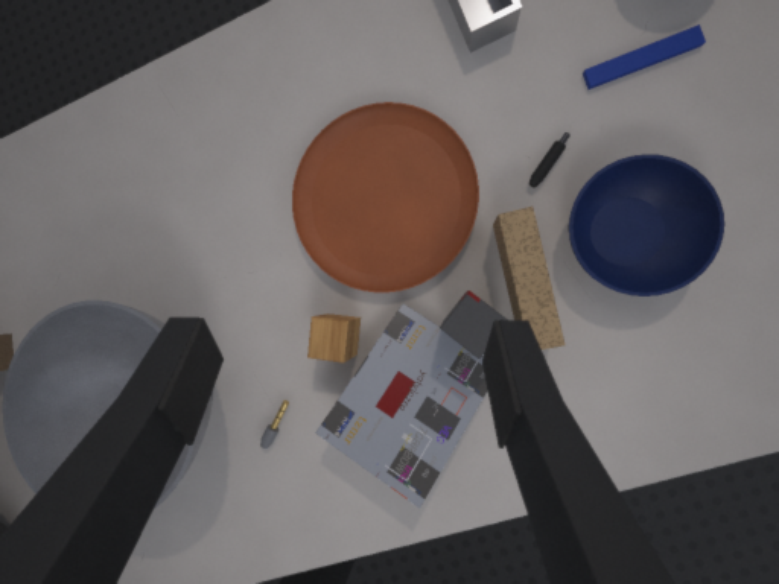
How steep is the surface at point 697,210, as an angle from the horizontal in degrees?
60
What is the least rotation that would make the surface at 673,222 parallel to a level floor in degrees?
35
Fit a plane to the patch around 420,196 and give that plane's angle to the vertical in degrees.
90
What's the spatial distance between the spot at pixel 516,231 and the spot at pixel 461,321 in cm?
8
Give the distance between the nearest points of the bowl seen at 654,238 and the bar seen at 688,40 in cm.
8
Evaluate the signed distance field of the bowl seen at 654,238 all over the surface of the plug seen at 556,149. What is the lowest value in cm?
3
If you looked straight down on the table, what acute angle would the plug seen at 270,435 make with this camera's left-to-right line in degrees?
62
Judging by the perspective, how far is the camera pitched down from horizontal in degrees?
80
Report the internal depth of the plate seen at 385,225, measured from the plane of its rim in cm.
1
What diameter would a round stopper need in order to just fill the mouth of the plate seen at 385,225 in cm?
17
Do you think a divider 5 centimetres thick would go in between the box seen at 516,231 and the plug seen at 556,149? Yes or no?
No
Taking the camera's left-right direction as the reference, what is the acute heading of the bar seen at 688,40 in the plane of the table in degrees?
18
